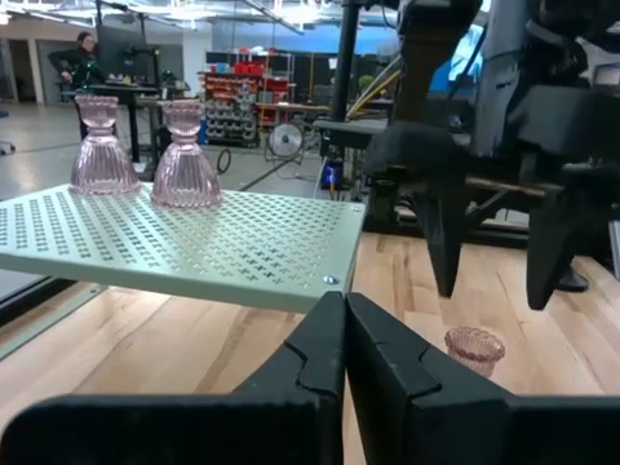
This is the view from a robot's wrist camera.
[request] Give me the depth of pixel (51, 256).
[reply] I'd say 26.0 cm.
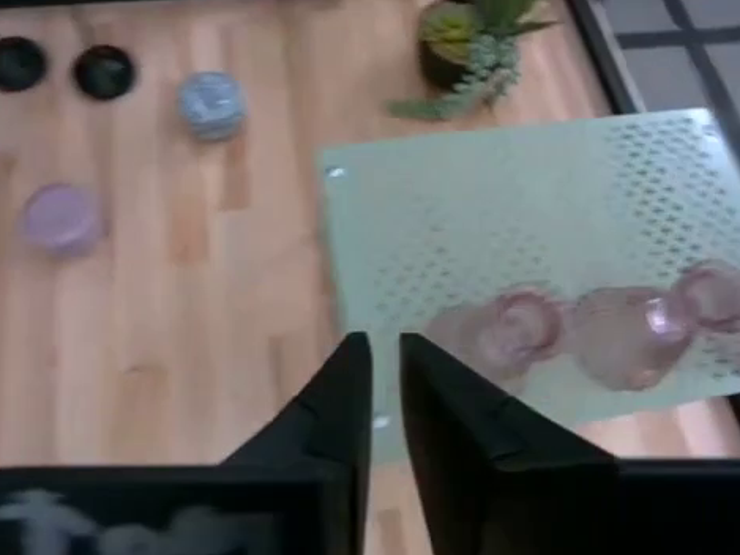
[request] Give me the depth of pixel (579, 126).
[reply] I'd say 40.3 cm.
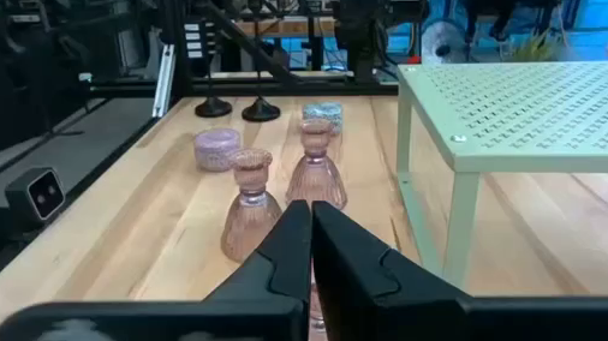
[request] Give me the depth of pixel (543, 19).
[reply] I'd say 377.4 cm.
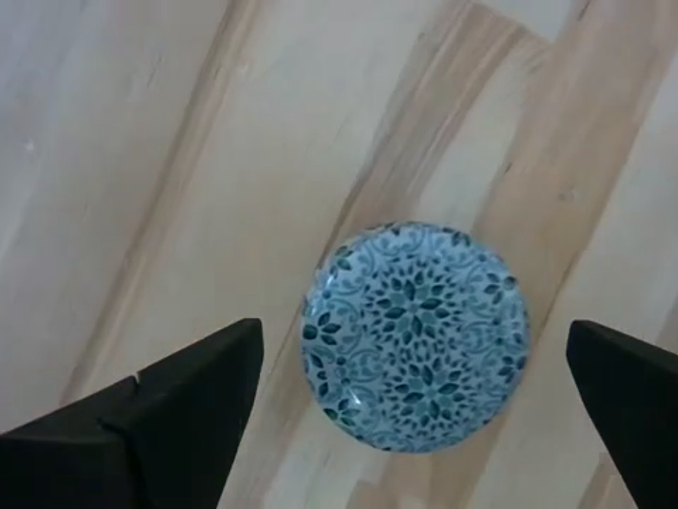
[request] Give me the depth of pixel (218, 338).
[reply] I'd say 9.5 cm.
